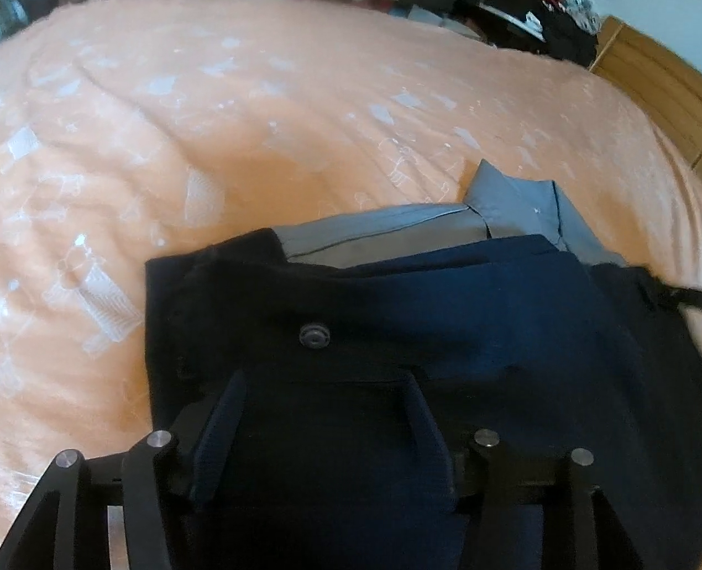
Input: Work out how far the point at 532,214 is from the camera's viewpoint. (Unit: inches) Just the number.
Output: 9.5
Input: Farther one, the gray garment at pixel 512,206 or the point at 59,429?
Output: gray garment at pixel 512,206
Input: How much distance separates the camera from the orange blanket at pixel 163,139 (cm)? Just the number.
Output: 16.7
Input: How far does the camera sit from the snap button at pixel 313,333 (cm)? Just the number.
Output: 12.3
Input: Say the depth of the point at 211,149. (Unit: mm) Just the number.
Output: 173
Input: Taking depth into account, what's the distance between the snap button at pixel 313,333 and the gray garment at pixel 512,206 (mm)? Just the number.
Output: 190
